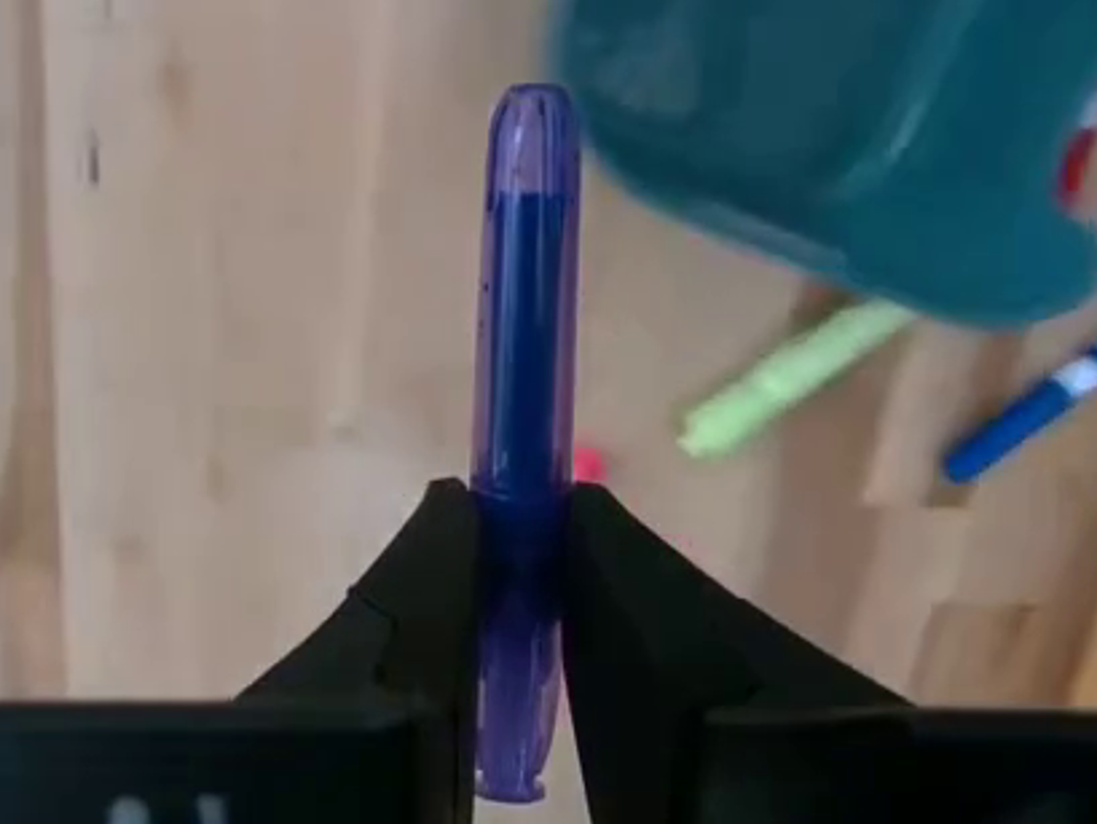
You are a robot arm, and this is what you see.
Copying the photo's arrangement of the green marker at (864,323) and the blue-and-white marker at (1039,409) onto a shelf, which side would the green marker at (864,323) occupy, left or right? left
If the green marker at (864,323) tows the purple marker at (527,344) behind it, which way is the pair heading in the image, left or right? right
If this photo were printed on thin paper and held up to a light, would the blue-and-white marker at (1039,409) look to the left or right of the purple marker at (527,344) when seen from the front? right
